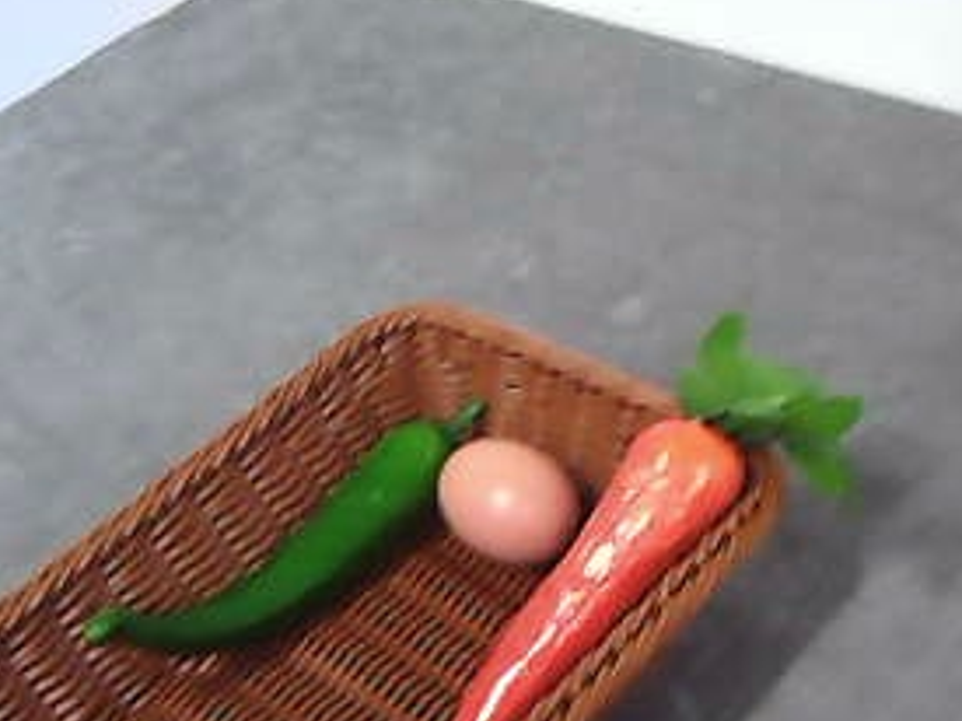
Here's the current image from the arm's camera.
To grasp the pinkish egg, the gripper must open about 5.1 cm.
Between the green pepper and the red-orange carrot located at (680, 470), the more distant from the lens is the green pepper.
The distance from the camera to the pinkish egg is 55.0 cm.
